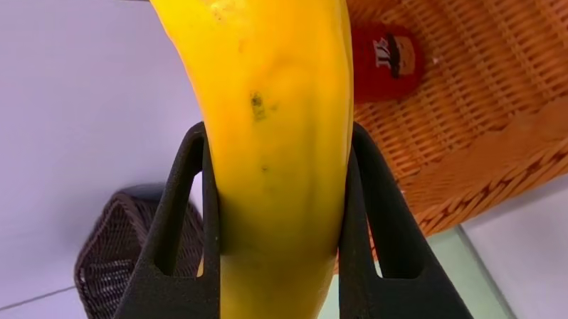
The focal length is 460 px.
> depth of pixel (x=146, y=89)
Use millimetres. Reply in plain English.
Roughly 398 millimetres from the viewpoint.
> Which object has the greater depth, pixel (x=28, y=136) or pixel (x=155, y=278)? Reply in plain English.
The more distant is pixel (x=28, y=136).
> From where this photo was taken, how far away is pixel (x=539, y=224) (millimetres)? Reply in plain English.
I'd say 320 millimetres.
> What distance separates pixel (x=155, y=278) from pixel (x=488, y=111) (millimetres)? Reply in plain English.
Approximately 293 millimetres.
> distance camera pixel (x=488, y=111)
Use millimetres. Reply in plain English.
Maybe 324 millimetres.
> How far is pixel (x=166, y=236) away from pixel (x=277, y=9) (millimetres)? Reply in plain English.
About 49 millimetres, straight-line.
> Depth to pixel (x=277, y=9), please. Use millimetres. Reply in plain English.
It's 76 millimetres away.
